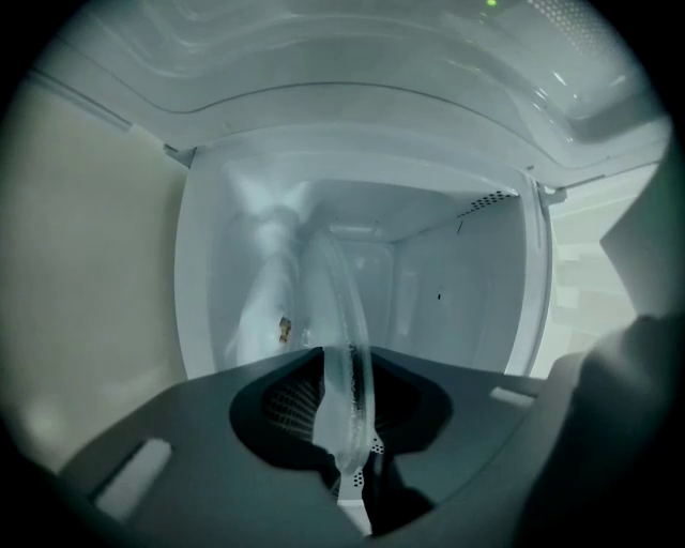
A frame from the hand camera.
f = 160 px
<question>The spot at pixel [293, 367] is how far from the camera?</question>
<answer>Maybe 7.3 centimeters.</answer>
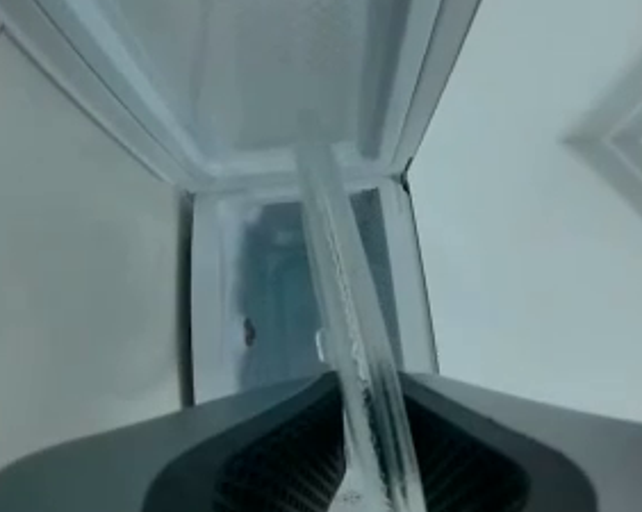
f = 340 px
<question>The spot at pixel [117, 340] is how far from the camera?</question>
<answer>Maybe 24.3 centimeters.</answer>
